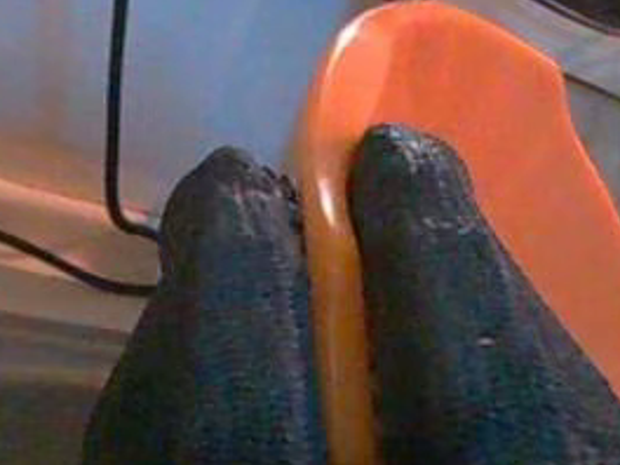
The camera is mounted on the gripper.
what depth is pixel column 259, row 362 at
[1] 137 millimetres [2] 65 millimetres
2

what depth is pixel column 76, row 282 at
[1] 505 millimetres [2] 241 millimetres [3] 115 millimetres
1

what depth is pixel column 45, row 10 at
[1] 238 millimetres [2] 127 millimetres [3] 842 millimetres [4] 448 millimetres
4

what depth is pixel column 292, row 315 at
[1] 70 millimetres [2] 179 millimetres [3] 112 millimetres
1

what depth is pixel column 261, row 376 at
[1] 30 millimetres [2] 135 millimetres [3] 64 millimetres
3

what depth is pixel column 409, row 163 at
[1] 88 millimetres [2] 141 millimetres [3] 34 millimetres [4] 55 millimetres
1

